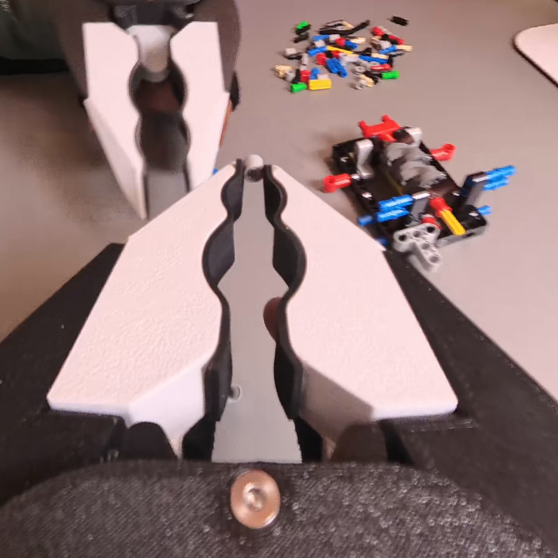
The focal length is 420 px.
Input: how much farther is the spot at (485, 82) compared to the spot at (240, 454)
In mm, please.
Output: 121 millimeters
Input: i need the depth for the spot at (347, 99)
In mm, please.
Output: 304 millimeters
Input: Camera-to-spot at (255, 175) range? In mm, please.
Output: 149 millimeters
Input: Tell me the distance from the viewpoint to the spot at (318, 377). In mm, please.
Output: 73 millimeters
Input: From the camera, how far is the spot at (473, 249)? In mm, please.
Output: 232 millimeters
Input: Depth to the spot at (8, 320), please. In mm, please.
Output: 220 millimeters
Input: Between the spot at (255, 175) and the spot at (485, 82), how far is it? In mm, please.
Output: 255 millimeters
